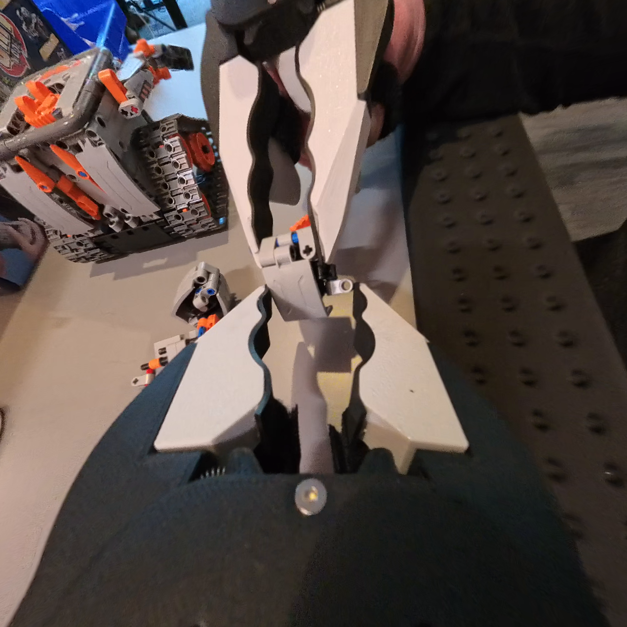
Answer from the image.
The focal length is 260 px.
The camera sees the black perforated board at (492, 271) at a depth of 167 millimetres.
Along the camera's viewing axis, the assembly at (298, 298) is 128 millimetres out.
In camera coordinates, the small light grey connector at (342, 286) has a depth of 134 millimetres.
Of the surface at (50, 546) and the surface at (303, 97), the lower depth value goes to the surface at (50, 546).
In the comparison between the surface at (570, 230) and the surface at (115, 367), the closer to the camera is the surface at (115, 367).
The camera sees the surface at (55, 52) at a depth of 325 millimetres.
Looking through the camera, the surface at (198, 243) is about 259 millimetres away.
